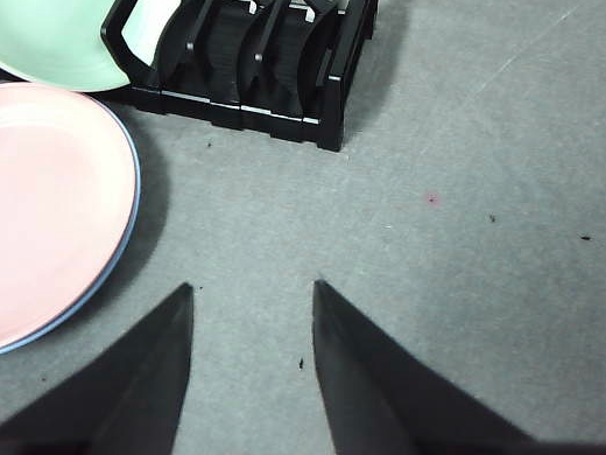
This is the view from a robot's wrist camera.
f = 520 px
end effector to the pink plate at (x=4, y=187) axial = 24.5 centimetres.
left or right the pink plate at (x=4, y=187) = Left.
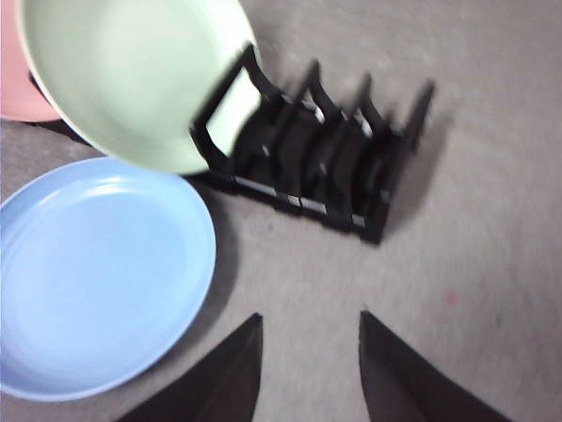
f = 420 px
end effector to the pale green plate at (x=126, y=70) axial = 26.5 centimetres.
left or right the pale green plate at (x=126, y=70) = Left.
